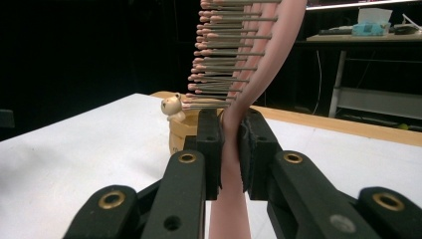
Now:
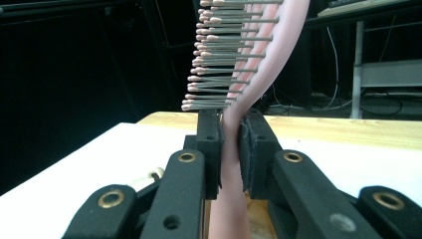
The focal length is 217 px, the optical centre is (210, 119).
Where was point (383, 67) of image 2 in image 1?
[358, 93]
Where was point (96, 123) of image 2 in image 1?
[103, 97]
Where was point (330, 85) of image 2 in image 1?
[313, 101]
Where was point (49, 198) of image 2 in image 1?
[90, 127]
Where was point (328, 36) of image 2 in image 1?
[317, 58]
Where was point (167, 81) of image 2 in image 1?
[171, 71]
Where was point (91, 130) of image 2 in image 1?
[97, 102]
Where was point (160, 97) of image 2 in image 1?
[162, 85]
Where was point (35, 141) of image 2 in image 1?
[51, 102]
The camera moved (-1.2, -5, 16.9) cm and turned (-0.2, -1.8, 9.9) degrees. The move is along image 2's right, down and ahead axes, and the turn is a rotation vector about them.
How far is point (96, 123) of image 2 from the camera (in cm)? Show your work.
Match in image 1: (103, 97)
Lens distortion: small
Corrected for the turn = (103, 97) rotated by (0.2, 1.8, -9.9) degrees = (109, 114)
Shift in x = 109 − 96 = 13 px
Pixels from centre = 109 − 210 = -101 px
Depth = (focal length × move right − pixels from centre × move ahead) / shift = (217 × (-1.2) − (-101) × 16.9) / 13 = (-260.4 − (-1706.9)) / 13 = 1446.5 / 13 = 111.3 cm
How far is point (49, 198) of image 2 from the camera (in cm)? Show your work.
Match in image 1: (90, 127)
Lens distortion: small
Corrected for the turn = (90, 127) rotated by (0.2, 1.8, -9.9) degrees = (102, 146)
Shift in x = 102 − 49 = 53 px
Pixels from centre = 102 − 210 = -108 px
Depth = (focal length × move right − pixels from centre × move ahead) / shift = (217 × (-1.2) − (-108) × 16.9) / 53 = (-260.4 − (-1825.2)) / 53 = 1564.8 / 53 = 29.5 cm
